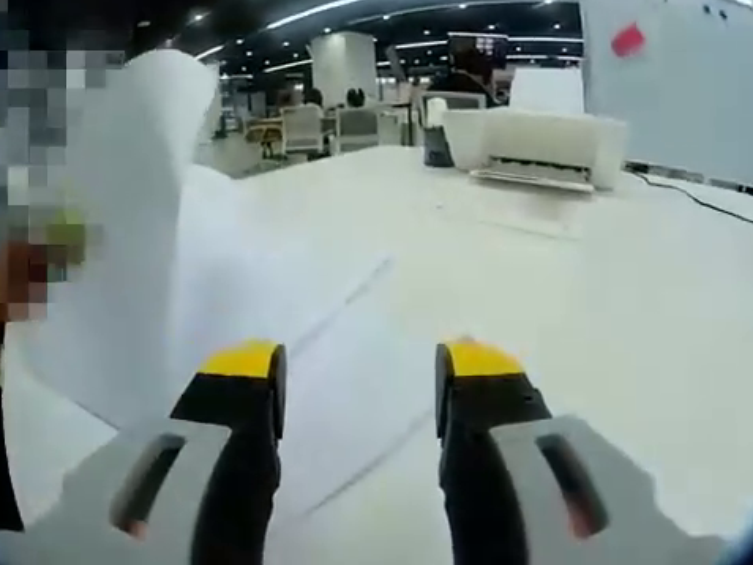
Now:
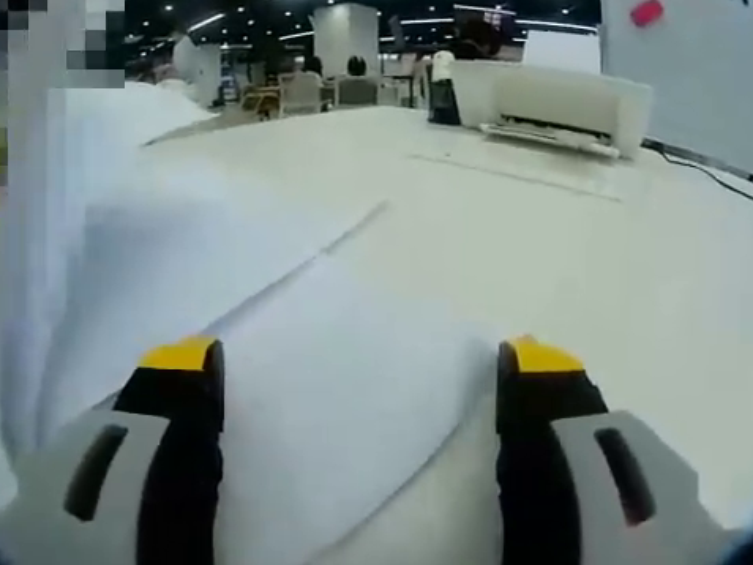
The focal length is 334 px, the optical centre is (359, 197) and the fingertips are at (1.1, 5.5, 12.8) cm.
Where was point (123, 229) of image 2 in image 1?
[178, 282]
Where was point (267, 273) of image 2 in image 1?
[303, 323]
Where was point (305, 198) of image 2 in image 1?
[322, 258]
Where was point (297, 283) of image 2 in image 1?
[324, 335]
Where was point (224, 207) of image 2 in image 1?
[257, 263]
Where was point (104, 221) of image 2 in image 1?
[160, 275]
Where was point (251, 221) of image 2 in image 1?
[284, 280]
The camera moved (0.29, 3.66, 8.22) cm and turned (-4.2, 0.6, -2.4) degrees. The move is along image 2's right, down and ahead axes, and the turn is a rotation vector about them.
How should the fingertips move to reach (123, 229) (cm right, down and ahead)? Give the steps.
Match in image 1: (178, 282)
Lens distortion: too large to triangulate
Depth by eye ≈ 21.7 cm
Right of the camera ≈ -18.8 cm
Down from the camera ≈ 2.5 cm
Offset = (right, down, depth) - fingertips = (-18.8, 2.5, 21.7) - (1.1, 5.5, 12.8) = (-19.9, -3.0, 8.9) cm
Between the fingers? no
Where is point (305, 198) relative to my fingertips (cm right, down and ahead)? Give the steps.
Match in image 1: (322, 258)
Lens distortion: small
With the camera's turn undone = (322, 258) rotated by (4.2, -0.6, 2.4) degrees = (317, 231)
Shift in y = 231 - 198 = 33 px
Pixels from centre = 231 - 197 = 34 px
Depth = (focal length · move down - pixels from centre · move ahead) / shift = (334 · 3.66 - 34 · 8.22) / 33 = (1222.44 - 279.48) / 33 = 942.96 / 33 = 28.6 cm
Right of the camera = (x - centre x) · depth / focal length = (305 - 359) · 28.6 / 334 = -4.6 cm
Down from the camera = (y - centre y) · depth / focal length = (198 - 197) · 28.6 / 334 = 0.1 cm
Offset = (right, down, depth) - fingertips = (-4.6, 0.1, 28.6) - (1.1, 5.5, 12.8) = (-5.7, -5.4, 15.8) cm
Between the fingers? no
